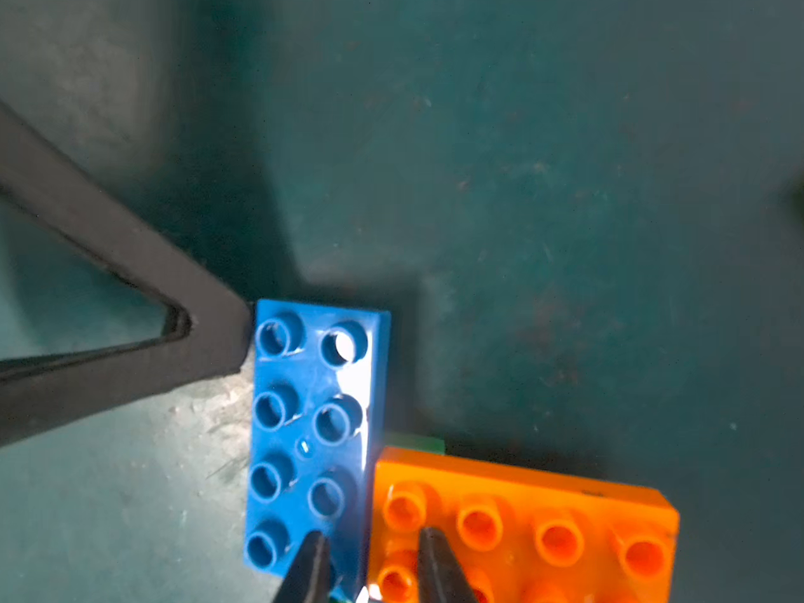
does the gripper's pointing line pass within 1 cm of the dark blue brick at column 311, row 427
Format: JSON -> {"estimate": false}
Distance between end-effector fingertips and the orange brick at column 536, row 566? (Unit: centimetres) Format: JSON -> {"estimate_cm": 3.8}
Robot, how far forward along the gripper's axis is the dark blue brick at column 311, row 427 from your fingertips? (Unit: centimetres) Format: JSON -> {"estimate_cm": 1.3}
